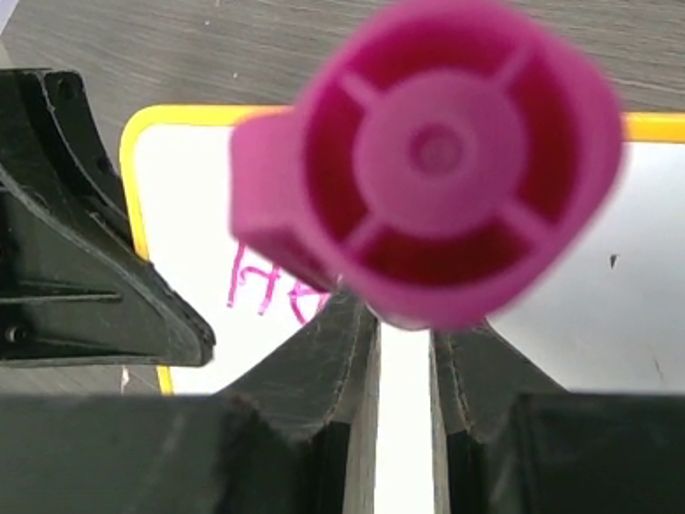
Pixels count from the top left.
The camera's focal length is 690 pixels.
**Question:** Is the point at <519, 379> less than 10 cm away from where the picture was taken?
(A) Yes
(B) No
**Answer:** (A)

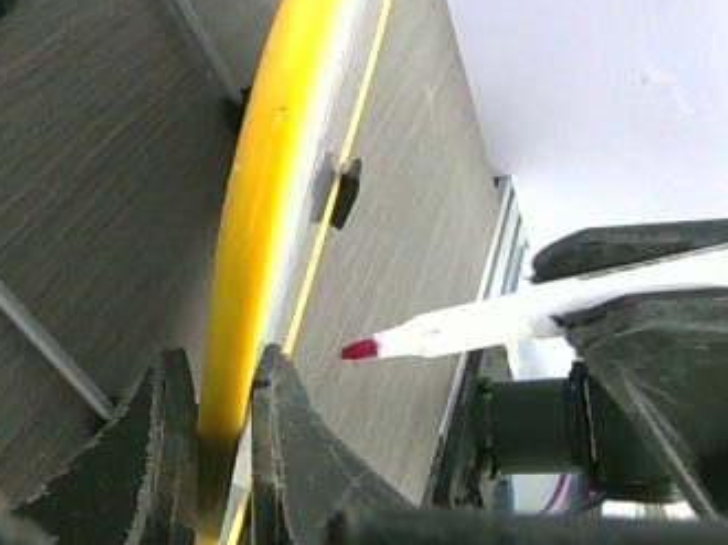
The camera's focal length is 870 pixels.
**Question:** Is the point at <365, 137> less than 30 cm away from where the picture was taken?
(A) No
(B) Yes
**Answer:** (A)

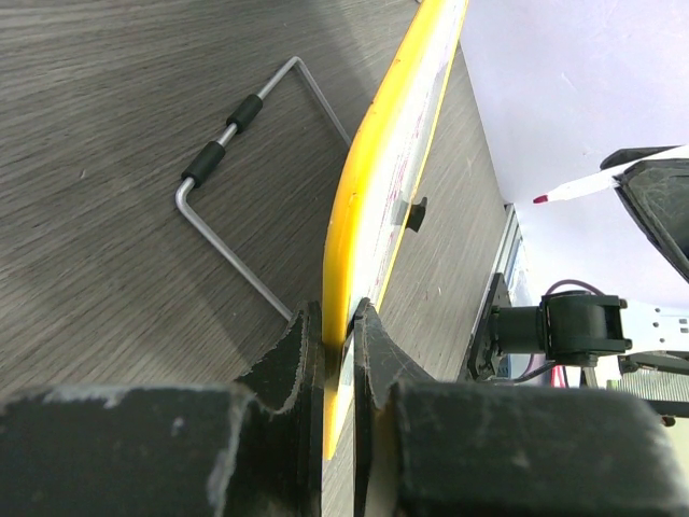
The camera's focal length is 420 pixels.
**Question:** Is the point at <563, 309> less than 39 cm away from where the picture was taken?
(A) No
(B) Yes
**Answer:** (A)

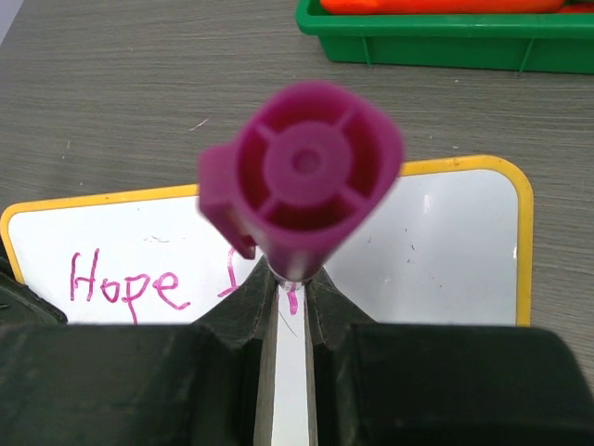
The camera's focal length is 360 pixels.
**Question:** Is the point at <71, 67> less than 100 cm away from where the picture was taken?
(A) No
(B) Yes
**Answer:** (B)

